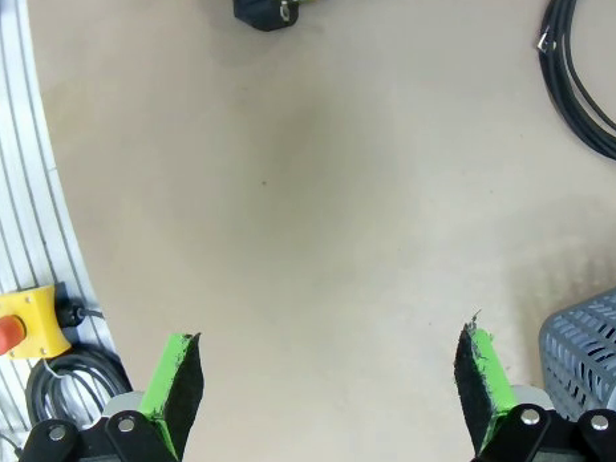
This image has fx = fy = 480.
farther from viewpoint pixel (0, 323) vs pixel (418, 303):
pixel (0, 323)
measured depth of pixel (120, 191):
32.8cm
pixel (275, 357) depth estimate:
33.4cm
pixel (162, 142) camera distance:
32.1cm
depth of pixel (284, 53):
30.7cm
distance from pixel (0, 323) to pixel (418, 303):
40.7cm
